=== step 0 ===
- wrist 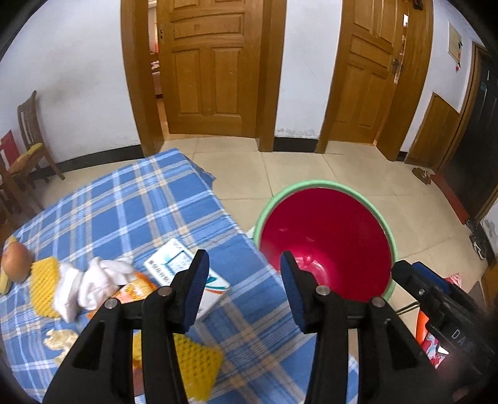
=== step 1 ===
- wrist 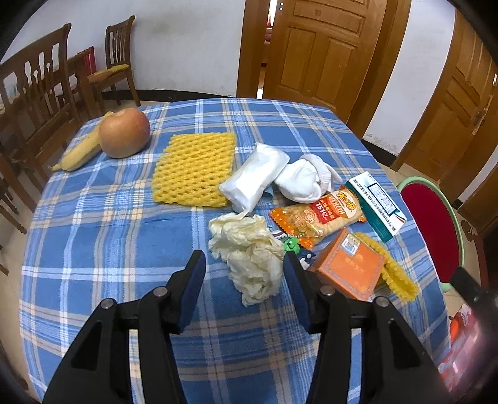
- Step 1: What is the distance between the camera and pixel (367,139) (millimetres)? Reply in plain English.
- Looking through the camera, pixel (367,139) is about 1148 millimeters away.
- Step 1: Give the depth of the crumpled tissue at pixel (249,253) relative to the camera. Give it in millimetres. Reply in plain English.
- In camera coordinates, the crumpled tissue at pixel (249,253) has a depth of 123 millimeters.
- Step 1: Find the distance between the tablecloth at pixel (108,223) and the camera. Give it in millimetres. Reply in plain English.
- Along the camera's viewing axis, the tablecloth at pixel (108,223) is 160 millimeters out.
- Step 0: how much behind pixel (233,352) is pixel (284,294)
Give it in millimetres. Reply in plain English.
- The camera's distance to pixel (284,294) is greater than its distance to pixel (233,352) by 45 millimeters.
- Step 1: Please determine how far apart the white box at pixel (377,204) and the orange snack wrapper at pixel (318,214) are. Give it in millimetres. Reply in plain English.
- The actual distance between the white box at pixel (377,204) and the orange snack wrapper at pixel (318,214) is close to 91 millimeters.
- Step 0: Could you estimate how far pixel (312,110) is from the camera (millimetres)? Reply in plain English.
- The z-distance from the camera to pixel (312,110) is 1152 millimeters.
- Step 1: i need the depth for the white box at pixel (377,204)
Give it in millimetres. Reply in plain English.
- Judging by eye, the white box at pixel (377,204) is 189 millimeters from the camera.
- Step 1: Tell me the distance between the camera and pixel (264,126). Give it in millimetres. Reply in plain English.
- The depth of pixel (264,126) is 287 millimeters.
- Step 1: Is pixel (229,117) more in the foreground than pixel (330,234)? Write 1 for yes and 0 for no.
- 0
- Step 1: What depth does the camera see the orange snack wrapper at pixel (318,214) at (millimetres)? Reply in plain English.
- The z-distance from the camera to the orange snack wrapper at pixel (318,214) is 170 millimeters.
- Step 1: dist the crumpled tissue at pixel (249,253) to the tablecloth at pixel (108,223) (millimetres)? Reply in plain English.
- Measured point to point, the crumpled tissue at pixel (249,253) and the tablecloth at pixel (108,223) are 149 millimeters apart.
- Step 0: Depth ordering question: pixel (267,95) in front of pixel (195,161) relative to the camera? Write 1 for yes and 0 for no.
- 1
